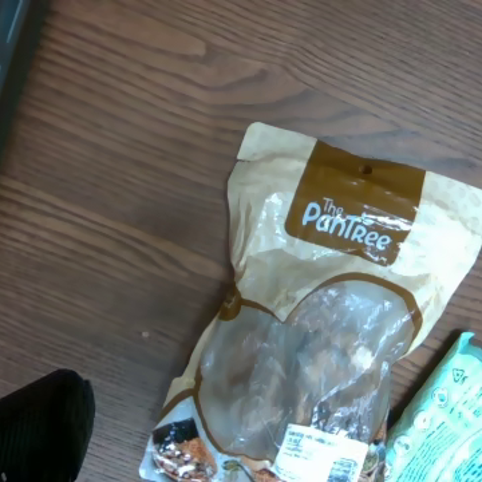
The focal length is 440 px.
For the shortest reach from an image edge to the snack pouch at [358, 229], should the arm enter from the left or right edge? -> Right.
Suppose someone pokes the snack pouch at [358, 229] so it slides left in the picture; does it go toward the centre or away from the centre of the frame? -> Toward the centre.
